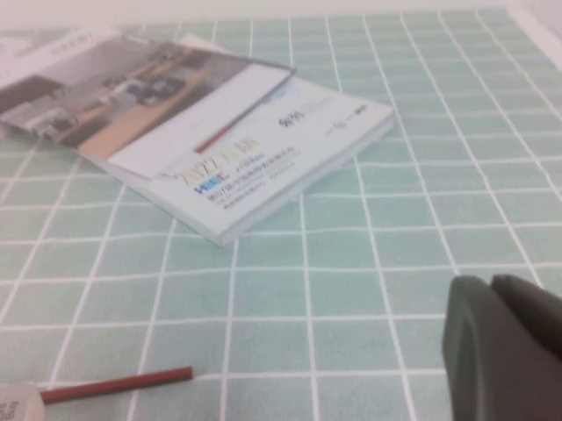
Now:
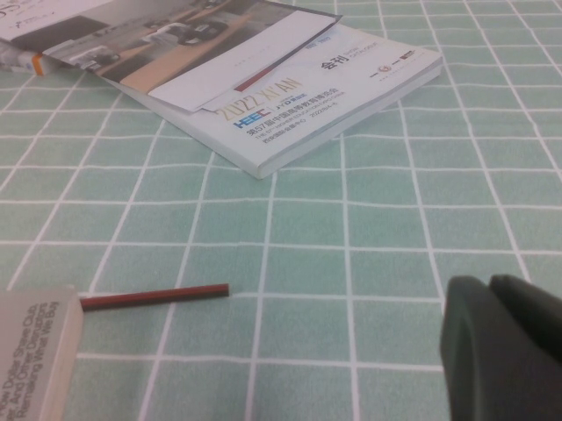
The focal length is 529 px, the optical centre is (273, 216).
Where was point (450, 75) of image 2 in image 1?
[402, 127]
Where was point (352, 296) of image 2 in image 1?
[316, 371]
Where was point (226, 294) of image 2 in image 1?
[190, 377]
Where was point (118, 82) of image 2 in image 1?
[76, 148]
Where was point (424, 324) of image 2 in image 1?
[386, 398]
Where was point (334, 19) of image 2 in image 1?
[289, 72]
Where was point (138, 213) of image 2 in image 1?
[99, 290]
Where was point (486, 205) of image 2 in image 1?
[441, 266]
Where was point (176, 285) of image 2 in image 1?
[139, 369]
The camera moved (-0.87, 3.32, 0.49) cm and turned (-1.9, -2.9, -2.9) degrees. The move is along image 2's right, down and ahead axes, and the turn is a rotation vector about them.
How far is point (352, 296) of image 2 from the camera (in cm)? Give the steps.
In image 1: (316, 371)
Lens distortion: small
Without the rotation = (316, 371) rotated by (1.9, 2.9, 2.9) degrees = (335, 355)
Shift in y = 355 - 296 = 59 px
Pixels from centre = 355 - 216 = 139 px
Depth = (focal length * move down - pixels from centre * move ahead) / shift = (529 * 3.32 - 139 * 0.49) / 59 = (1756.28 - 68.11) / 59 = 1688.17 / 59 = 28.6 cm
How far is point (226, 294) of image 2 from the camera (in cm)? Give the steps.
In image 1: (190, 377)
Lens distortion: small
Without the rotation = (190, 377) rotated by (1.9, 2.9, 2.9) degrees = (210, 353)
Shift in y = 353 - 294 = 59 px
Pixels from centre = 353 - 216 = 137 px
Depth = (focal length * move down - pixels from centre * move ahead) / shift = (529 * 3.32 - 137 * 0.49) / 59 = (1756.28 - 67.13) / 59 = 1689.15 / 59 = 28.6 cm
